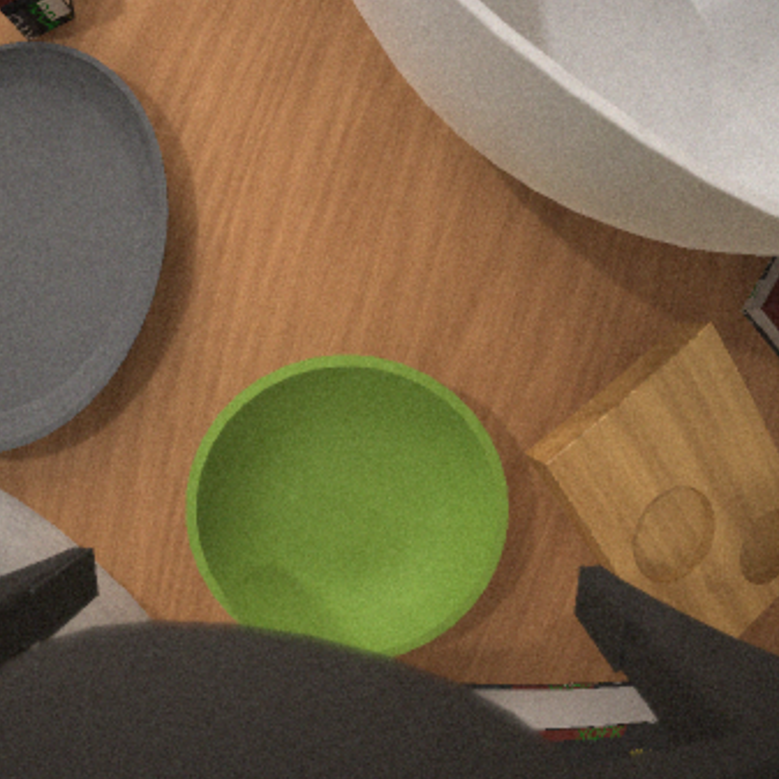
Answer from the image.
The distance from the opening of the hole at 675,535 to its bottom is 0.006 meters.
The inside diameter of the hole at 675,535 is 0.032 meters.
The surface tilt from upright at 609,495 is 90 deg.
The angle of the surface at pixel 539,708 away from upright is 0 deg.
